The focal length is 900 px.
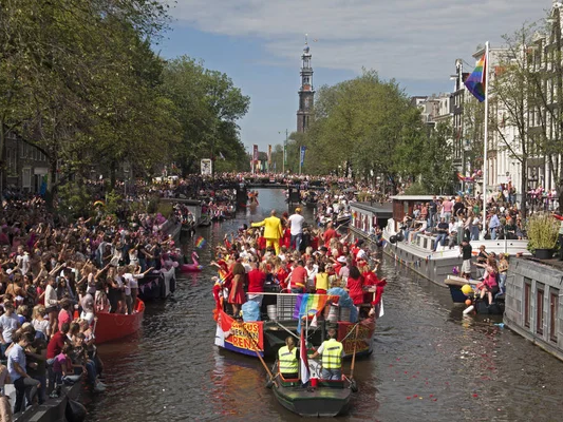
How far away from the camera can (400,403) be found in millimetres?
20498

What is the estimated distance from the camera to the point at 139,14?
1077 inches

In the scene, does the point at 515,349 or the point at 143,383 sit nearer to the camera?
the point at 143,383

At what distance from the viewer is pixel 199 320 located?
3053 centimetres

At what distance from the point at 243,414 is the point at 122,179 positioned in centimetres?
6187

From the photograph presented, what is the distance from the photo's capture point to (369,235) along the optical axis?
63934 millimetres

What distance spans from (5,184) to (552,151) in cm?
4030

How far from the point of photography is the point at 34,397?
52.1 feet

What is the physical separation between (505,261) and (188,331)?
11.7 meters

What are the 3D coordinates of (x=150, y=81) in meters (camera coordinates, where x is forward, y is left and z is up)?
(69.26, 10.05, 9.93)

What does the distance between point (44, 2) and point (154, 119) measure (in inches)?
675

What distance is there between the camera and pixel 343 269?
24.8 m

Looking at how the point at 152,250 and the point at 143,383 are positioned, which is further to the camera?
the point at 152,250

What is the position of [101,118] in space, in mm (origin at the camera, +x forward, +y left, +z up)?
(29222, 5812, 2991)

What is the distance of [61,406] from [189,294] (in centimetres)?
2002

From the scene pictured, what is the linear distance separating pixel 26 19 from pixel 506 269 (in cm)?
1811

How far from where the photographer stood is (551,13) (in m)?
46.1

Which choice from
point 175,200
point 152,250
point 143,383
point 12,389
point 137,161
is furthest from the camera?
point 175,200

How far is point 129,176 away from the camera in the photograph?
70257 millimetres

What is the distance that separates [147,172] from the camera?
49.0 meters

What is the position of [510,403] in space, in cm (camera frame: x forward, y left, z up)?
(2062, -524, -440)

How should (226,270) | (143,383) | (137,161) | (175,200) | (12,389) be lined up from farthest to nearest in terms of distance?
(175,200) > (137,161) > (226,270) > (143,383) > (12,389)

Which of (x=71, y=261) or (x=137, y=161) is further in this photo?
(x=137, y=161)
